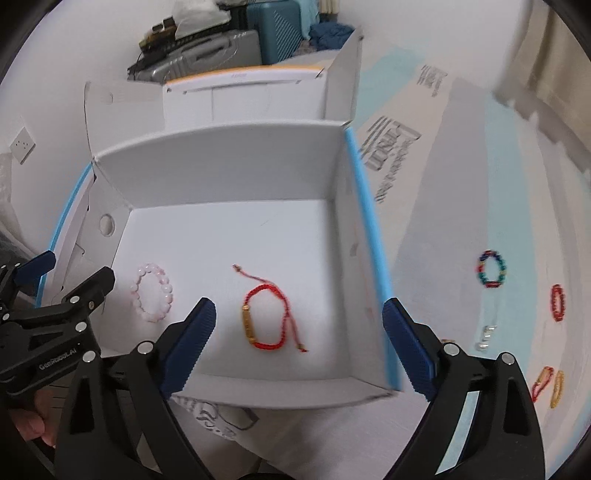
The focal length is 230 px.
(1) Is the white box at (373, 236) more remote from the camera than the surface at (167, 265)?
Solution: No.
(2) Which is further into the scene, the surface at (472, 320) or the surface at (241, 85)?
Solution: The surface at (241, 85).
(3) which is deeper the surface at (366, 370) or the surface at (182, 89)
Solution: The surface at (182, 89).
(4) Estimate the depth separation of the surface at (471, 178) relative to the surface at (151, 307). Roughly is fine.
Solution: Around 13 centimetres.
